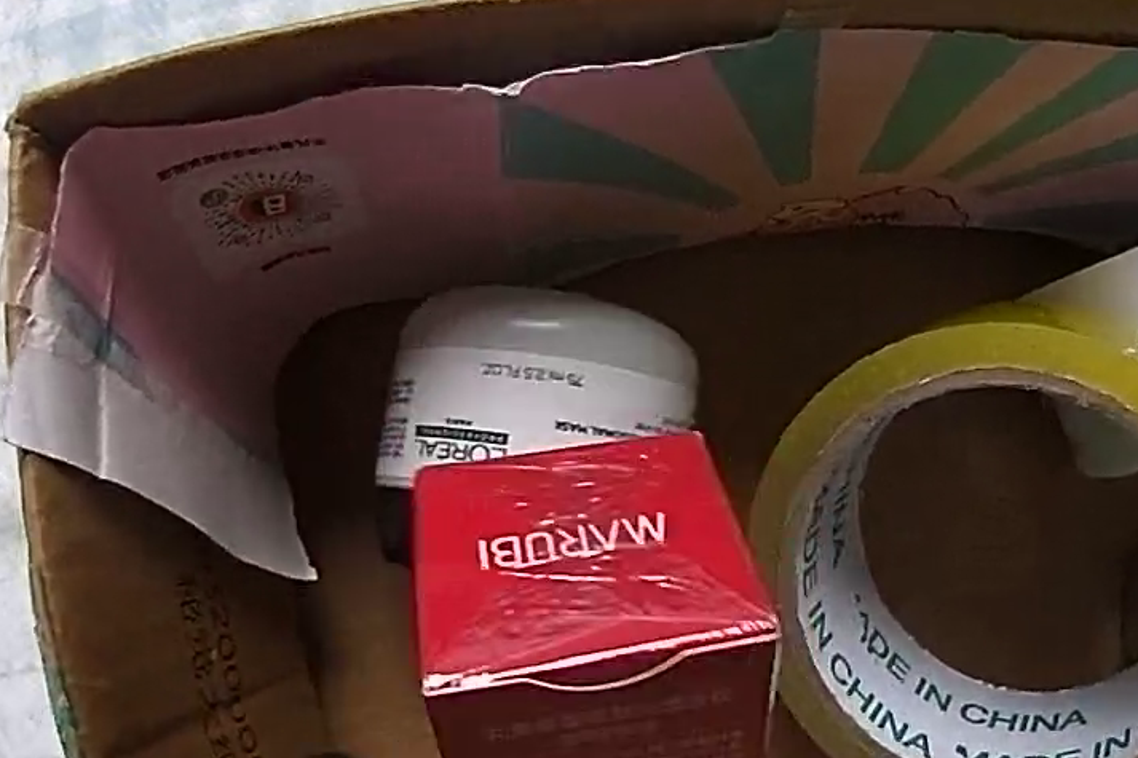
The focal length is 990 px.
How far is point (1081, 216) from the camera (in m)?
0.207
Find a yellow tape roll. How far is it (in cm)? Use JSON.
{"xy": [915, 726], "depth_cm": 18.7}
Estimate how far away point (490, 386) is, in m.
0.151
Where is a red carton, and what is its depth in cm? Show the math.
Pixel: (596, 626)
Edge pixels: (440, 749), (767, 702)
Span in the image = √((767 − 440)² + (749 − 702)²) = 330 px
Actual span ≈ 3.9 cm
Depth = focal length × actual span / span in the image = 990 × 3.9 / 330 = 11.7 cm
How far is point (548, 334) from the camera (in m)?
0.156
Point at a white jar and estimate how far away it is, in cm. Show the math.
Pixel: (498, 374)
Edge pixels: (380, 442), (653, 321)
Span in the image = √((653 − 380)² + (442 − 321)²) = 299 px
Actual span ≈ 5.0 cm
Depth = focal length × actual span / span in the image = 990 × 5.0 / 299 = 16.6 cm
